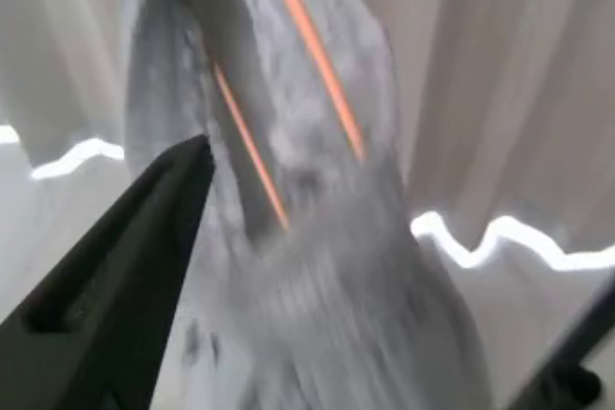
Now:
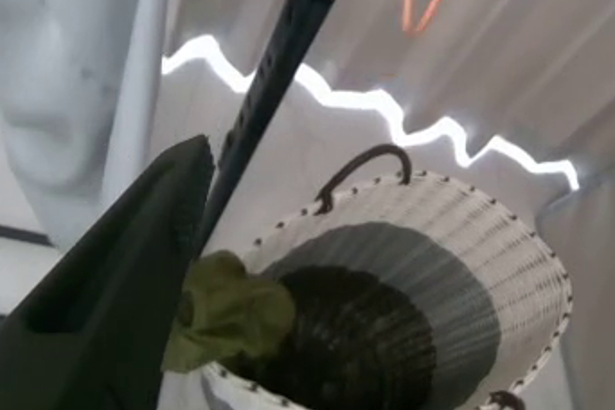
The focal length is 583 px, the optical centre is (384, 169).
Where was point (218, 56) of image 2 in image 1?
[443, 231]
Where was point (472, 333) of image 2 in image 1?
out of view
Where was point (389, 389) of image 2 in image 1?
out of view
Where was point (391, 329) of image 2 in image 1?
out of view
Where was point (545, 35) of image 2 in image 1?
out of view
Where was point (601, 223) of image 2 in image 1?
out of view
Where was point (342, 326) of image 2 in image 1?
out of view
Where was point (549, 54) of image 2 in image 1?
out of view
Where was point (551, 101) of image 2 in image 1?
out of view
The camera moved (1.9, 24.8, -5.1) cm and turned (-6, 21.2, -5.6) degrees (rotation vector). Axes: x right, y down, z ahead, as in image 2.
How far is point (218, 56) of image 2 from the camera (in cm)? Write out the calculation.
Same point in image 1: (443, 231)
Lens distortion: small
With the camera's turn undone = (443, 231) rotated by (6, -21.2, 5.6) degrees = (220, 165)
Shift in y = 165 - 56 = 109 px
Pixels from centre = 165 - 169 = -4 px
Depth = (focal length * move down - pixels from centre * move ahead) / shift = (583 * 24.8 - (-4) * (-5.1)) / 109 = (14458.4 - 20.4) / 109 = 14438 / 109 = 132.5 cm
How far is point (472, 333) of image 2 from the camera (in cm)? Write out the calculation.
Same point in image 1: out of view, so can't triangulate
Depth by eye ~ 95.7 cm
